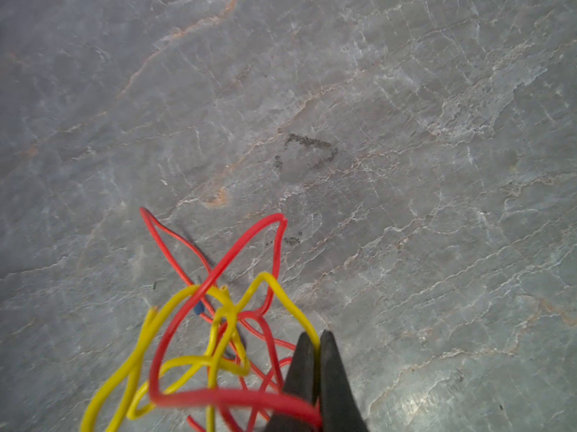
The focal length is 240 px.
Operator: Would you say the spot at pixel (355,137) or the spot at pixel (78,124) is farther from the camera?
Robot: Farther: the spot at pixel (78,124)
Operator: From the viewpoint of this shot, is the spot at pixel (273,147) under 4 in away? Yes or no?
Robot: no
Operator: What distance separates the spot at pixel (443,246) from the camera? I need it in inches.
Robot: 6.2 in.
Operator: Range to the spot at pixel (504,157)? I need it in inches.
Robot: 6.1 in.
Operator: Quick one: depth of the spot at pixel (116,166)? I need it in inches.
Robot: Roughly 8.6 in from the viewpoint.
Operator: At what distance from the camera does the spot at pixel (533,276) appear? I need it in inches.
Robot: Approximately 5.7 in.
